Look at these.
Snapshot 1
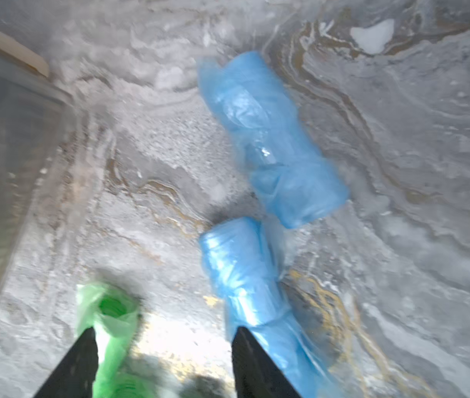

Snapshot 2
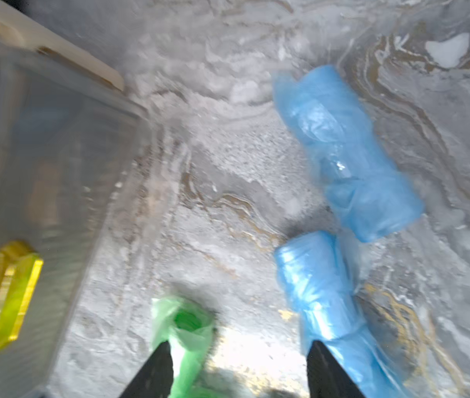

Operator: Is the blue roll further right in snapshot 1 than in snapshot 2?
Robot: no
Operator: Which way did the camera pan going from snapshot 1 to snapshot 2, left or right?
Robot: left
